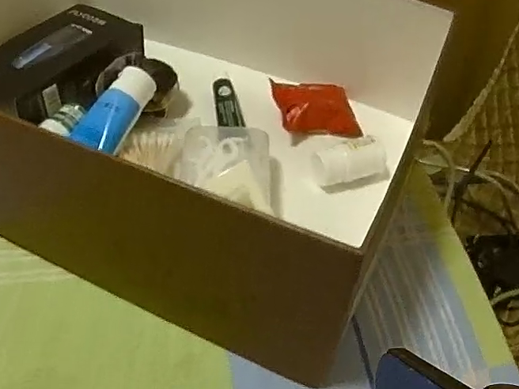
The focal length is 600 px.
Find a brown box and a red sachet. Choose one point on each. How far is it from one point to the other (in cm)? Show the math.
Brown box: pixel (265, 286), depth ≈ 25.9 cm
Red sachet: pixel (309, 107), depth ≈ 42.1 cm
Gap in the image plane ≈ 12.2 cm
Depth gap = 42.1 - 25.9 = 16.2 cm
Total distance = sqrt(gap in the image plane^2 + depth gap^2) = sqrt(12.2^2 + 16.2^2) = 20.3 cm
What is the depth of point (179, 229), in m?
0.262
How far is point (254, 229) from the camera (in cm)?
23.4
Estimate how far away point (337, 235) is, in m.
0.373
